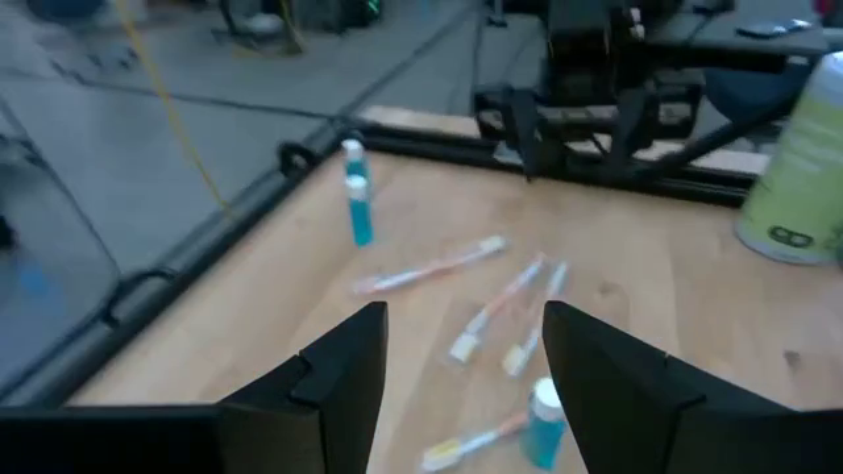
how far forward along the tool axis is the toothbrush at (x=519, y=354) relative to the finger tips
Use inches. Roughly 10.4 in.
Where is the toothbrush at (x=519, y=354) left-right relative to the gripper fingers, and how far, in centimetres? Roughly 8.3 cm right.
